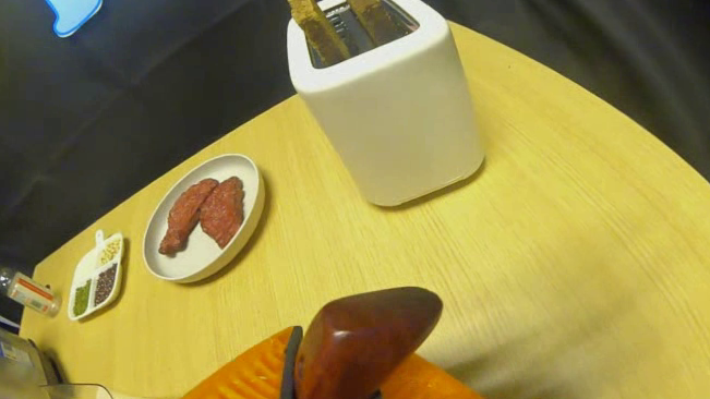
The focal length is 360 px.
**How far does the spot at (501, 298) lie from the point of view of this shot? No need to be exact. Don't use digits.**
two hundred twenty-five millimetres

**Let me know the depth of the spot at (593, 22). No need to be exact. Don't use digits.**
four hundred seventy millimetres

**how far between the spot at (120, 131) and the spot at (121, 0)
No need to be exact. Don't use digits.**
two hundred ninety-one millimetres

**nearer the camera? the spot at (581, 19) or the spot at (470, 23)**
the spot at (581, 19)

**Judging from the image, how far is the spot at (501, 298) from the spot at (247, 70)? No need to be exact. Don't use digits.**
five hundred eighty-four millimetres

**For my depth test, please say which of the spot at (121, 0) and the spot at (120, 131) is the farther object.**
the spot at (120, 131)

